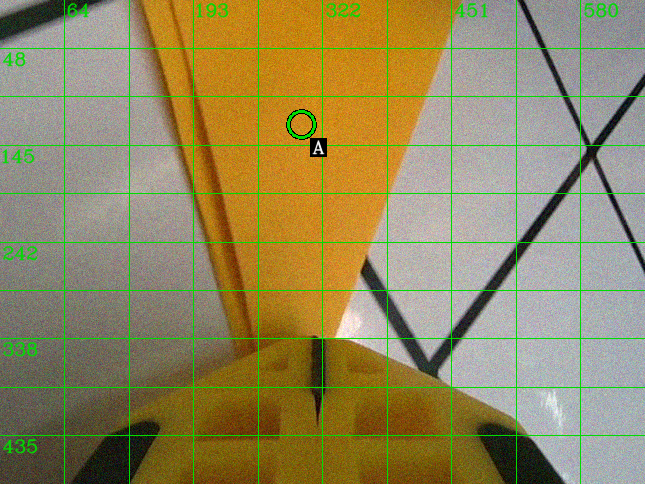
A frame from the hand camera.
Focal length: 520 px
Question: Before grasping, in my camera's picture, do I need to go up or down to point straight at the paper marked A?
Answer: Up.

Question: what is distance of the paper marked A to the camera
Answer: 10.5 cm.

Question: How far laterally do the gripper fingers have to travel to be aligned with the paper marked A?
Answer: Left by 0.4 cm.

